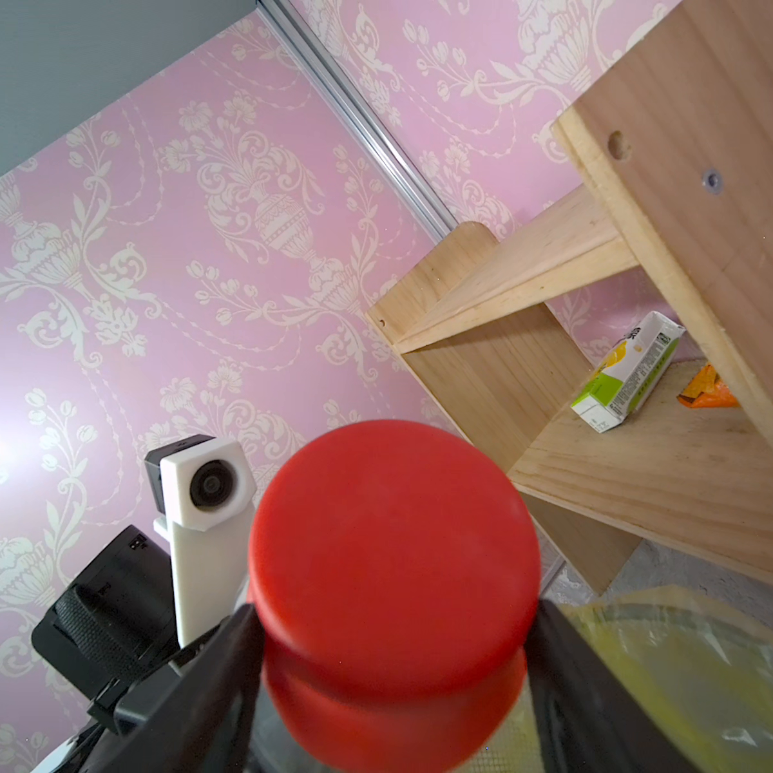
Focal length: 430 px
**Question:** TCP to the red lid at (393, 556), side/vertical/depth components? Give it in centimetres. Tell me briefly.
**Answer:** Move 0.0 centimetres to the right, 2.3 centimetres up and 0.3 centimetres back.

